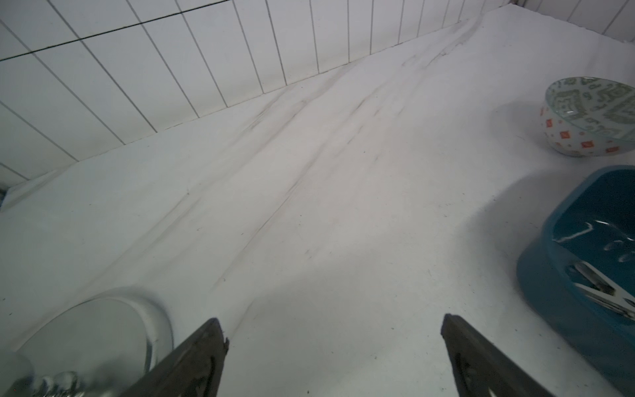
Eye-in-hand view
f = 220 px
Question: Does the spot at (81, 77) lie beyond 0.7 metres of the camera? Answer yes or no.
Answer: No.

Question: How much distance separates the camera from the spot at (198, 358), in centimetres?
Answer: That's 7.9 centimetres.

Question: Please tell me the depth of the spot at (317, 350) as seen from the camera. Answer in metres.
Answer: Looks like 0.200 metres.

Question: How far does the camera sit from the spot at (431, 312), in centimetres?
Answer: It's about 21.0 centimetres away.

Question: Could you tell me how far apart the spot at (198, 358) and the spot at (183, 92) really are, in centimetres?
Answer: Best guess: 43.5 centimetres.

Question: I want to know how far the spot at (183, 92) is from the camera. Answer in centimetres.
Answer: The spot at (183, 92) sits about 38.8 centimetres away.

